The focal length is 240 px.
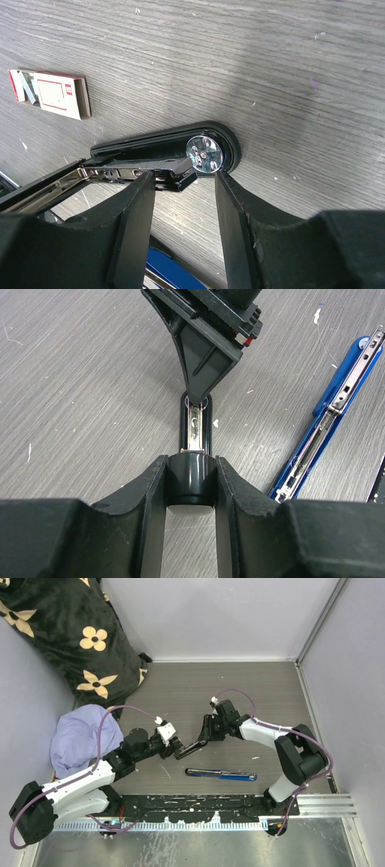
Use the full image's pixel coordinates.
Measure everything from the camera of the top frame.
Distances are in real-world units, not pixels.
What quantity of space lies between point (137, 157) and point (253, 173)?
100mm

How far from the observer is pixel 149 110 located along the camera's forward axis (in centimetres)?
19.1

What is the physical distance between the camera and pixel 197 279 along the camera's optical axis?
0.781 feet

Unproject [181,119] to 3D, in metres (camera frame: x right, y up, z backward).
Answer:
(-0.006, 0.021, -0.178)

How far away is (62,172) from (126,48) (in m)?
0.123

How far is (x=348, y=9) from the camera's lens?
4.20 inches

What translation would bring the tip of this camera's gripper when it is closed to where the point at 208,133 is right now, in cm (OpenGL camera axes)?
(1.5, 2.7, -1.1)

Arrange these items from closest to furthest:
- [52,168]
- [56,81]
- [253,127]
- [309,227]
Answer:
[309,227] < [253,127] < [56,81] < [52,168]

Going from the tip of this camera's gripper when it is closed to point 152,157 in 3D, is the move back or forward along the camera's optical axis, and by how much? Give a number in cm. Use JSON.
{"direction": "forward", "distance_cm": 4.9}

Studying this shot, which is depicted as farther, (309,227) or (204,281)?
(204,281)

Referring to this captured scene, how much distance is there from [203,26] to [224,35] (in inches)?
0.59

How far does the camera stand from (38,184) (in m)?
0.196

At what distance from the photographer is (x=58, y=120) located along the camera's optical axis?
0.880 ft

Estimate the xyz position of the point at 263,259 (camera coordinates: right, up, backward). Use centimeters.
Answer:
(1.8, -2.7, -5.7)

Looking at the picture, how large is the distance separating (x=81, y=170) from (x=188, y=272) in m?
0.145

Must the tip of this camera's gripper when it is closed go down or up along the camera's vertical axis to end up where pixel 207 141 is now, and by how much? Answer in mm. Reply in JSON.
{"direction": "up", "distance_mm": 22}

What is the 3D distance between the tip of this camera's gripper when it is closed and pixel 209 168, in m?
0.026

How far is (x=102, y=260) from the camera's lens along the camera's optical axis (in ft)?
0.192

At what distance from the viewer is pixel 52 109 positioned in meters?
0.243

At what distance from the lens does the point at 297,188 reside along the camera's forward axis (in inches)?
5.90

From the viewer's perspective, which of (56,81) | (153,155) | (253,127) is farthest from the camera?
(56,81)

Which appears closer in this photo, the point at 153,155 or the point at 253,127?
the point at 253,127

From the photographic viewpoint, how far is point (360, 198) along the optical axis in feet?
0.435

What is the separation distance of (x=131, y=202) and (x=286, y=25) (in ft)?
0.378

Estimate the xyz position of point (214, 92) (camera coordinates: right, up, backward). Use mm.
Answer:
(17, 36, -156)

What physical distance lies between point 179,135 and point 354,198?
11.6 centimetres

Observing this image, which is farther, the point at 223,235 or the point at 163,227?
the point at 163,227
